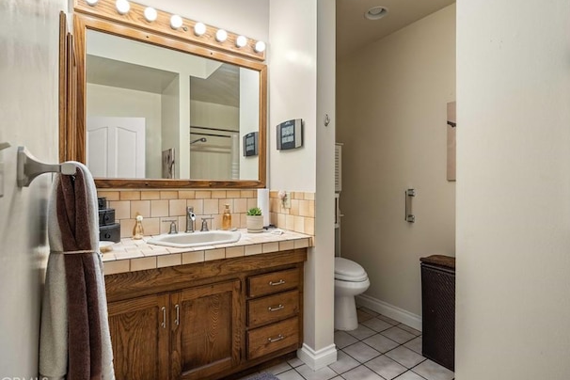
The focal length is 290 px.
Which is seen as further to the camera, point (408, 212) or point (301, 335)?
point (408, 212)

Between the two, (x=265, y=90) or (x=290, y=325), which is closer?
(x=290, y=325)

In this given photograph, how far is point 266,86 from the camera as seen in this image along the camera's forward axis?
7.63 feet

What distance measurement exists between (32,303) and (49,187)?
1.18 ft

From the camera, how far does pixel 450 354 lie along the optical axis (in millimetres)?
1822

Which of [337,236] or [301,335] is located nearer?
[301,335]

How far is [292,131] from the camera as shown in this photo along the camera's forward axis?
2024 millimetres

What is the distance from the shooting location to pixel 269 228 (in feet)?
7.21

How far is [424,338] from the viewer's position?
198 cm

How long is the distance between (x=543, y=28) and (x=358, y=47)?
2151 mm

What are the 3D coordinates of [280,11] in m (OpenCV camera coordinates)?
(-0.03, -1.35, 2.23)

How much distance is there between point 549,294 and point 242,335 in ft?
4.68

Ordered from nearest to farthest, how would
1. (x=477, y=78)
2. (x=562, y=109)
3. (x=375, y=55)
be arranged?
(x=562, y=109) → (x=477, y=78) → (x=375, y=55)

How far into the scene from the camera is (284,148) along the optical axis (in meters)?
2.13

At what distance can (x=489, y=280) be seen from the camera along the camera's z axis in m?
1.16

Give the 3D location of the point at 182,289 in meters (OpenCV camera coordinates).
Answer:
(-0.53, 0.51, 1.50)

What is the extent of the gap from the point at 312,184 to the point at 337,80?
1.88 meters

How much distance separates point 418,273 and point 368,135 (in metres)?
1.34

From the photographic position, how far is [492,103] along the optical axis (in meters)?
1.15

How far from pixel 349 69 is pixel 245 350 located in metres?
2.82

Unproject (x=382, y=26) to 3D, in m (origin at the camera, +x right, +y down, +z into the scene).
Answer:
(0.85, -1.43, 2.57)

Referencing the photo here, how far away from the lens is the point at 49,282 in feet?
1.90

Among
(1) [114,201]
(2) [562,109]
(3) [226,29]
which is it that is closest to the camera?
(2) [562,109]
